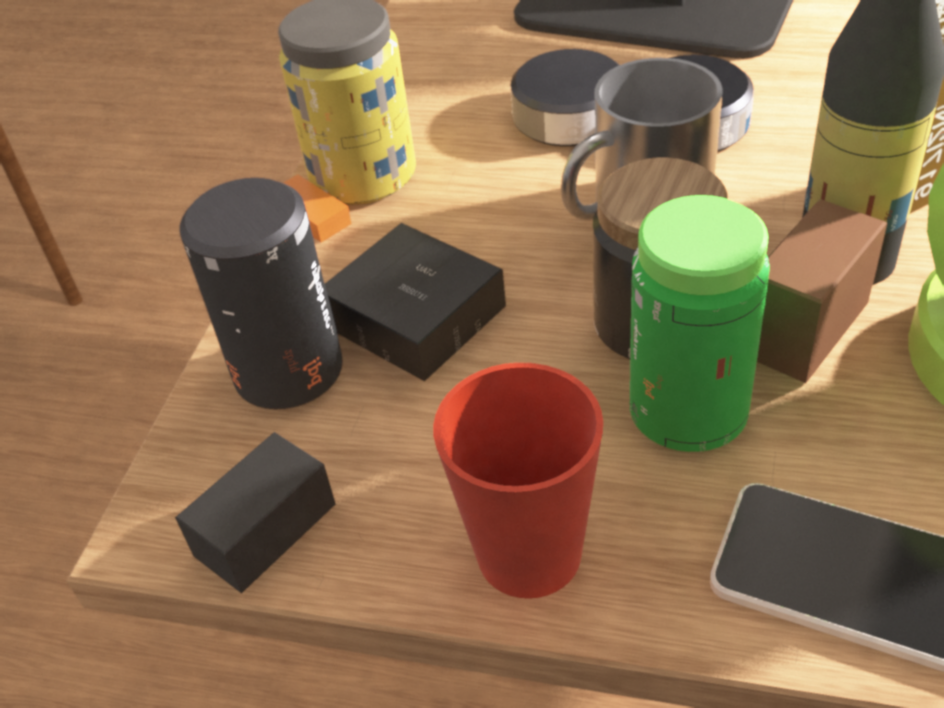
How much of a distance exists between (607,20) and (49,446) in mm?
1318

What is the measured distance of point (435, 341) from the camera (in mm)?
622

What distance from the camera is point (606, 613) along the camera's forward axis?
51.4 cm

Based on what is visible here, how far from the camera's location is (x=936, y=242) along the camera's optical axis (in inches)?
22.13

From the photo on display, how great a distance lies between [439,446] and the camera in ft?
1.527

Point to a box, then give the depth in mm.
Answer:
(415, 300), 634 mm

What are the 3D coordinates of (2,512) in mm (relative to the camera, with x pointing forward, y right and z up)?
(1729, -753, -253)

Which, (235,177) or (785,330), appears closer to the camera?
(785,330)

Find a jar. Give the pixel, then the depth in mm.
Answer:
(348, 99), 691 mm

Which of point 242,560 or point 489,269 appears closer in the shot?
point 242,560

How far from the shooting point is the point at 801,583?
0.506 meters

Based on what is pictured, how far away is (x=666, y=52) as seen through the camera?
34.01 inches

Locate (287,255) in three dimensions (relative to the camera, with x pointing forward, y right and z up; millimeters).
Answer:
(553, -95, 50)

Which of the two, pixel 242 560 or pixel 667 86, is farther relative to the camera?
pixel 667 86

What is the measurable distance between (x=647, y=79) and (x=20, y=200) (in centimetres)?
150.2

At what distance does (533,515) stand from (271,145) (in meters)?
2.068

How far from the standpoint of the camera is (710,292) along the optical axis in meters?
0.493

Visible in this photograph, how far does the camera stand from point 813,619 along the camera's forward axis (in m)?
0.493

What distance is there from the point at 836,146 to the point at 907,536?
0.217 metres
